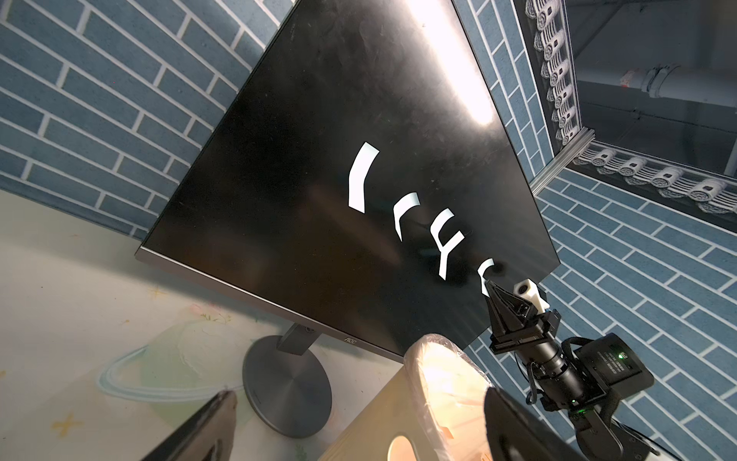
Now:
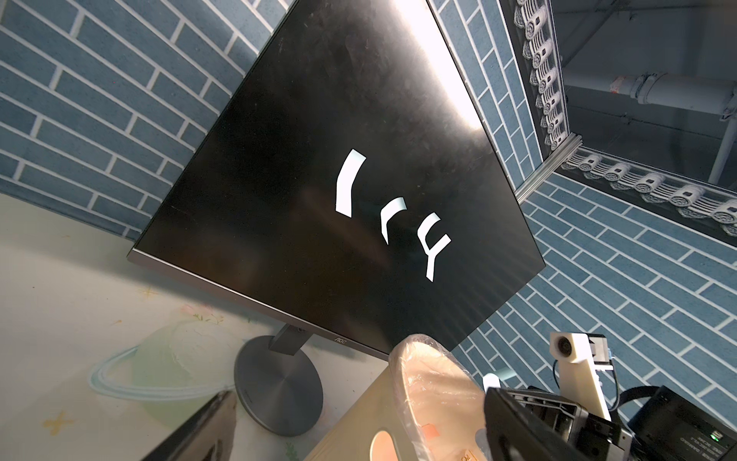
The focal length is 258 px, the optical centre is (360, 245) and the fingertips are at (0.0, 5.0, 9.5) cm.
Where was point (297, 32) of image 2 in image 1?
[310, 17]
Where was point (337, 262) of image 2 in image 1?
[347, 260]
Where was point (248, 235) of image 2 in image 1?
[256, 232]
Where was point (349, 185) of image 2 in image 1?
[361, 180]
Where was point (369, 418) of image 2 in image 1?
[385, 422]
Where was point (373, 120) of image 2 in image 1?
[387, 111]
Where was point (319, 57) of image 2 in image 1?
[332, 44]
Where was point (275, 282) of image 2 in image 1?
[283, 280]
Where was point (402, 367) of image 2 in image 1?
[419, 369]
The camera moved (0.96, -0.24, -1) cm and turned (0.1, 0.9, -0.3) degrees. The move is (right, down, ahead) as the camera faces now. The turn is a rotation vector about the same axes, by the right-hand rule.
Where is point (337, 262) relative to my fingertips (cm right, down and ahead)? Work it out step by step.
Same point in image 1: (347, 260)
Lens distortion: small
Without the rotation = (347, 260) rotated by (-0.1, -0.9, 0.3) degrees = (343, 260)
Shift in x = 343 - 337 = 6 px, too small to triangulate
Depth ≈ 35.1 cm
Right of the camera = (x - centre x) × depth / focal length = (337 - 360) × 35.1 / 258 = -3.1 cm
Down from the camera = (y - centre y) × depth / focal length = (262 - 245) × 35.1 / 258 = 2.3 cm
Offset = (right, down, depth) - fingertips = (-3.1, 2.3, 35.1) - (0.0, 5.0, 9.5) = (-3.1, -2.7, 25.6) cm
Between the fingers? no
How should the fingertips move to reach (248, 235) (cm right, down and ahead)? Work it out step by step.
Same point in image 1: (256, 232)
Lens distortion: small
Without the rotation = (256, 232) rotated by (-0.1, -0.9, 0.3) degrees = (251, 232)
Shift in x = 251 - 248 = 3 px, too small to triangulate
Depth ≈ 28.8 cm
Right of the camera = (x - centre x) × depth / focal length = (248 - 360) × 28.8 / 258 = -12.5 cm
Down from the camera = (y - centre y) × depth / focal length = (235 - 245) × 28.8 / 258 = -1.1 cm
Offset = (right, down, depth) - fingertips = (-12.5, -1.1, 28.8) - (0.0, 5.0, 9.5) = (-12.5, -6.1, 19.3) cm
Between the fingers? no
